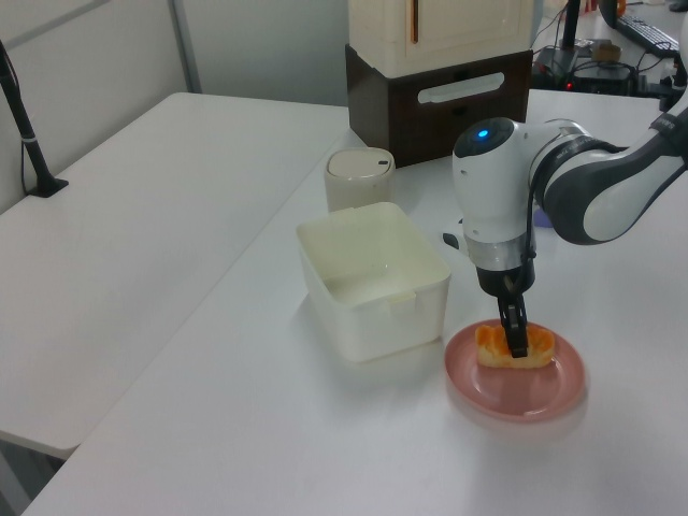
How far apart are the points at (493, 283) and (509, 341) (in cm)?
8.8
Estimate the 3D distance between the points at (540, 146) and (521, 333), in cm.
25.2
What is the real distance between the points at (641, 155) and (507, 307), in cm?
27.7
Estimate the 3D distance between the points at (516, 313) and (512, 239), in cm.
12.9
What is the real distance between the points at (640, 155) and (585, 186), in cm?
6.4
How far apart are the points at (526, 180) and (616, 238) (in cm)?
12.2
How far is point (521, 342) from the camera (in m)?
0.895
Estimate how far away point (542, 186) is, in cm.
74.3
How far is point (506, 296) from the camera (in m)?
0.862
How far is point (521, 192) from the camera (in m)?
0.766
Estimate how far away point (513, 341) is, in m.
0.881
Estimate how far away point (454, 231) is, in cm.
86.0
